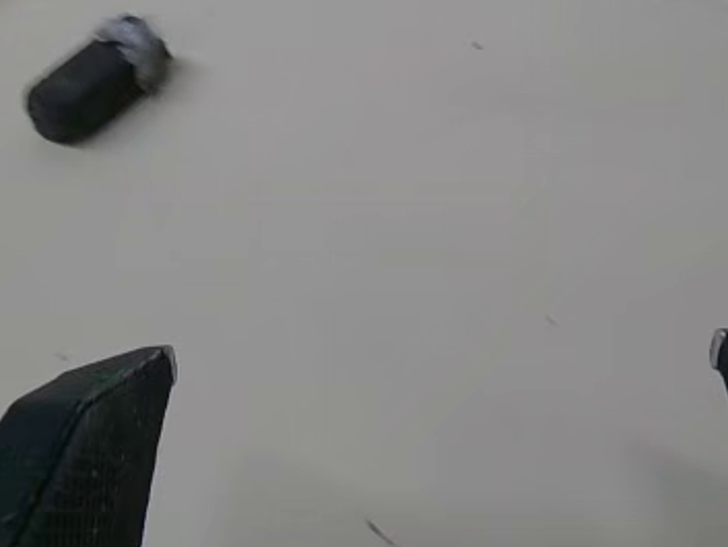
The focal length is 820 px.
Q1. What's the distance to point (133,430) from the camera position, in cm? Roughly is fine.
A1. 9 cm

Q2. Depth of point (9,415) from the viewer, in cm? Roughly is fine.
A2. 7 cm

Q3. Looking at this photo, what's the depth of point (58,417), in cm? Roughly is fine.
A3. 7 cm

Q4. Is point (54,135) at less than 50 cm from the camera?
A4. yes

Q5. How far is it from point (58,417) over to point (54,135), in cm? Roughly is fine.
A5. 16 cm

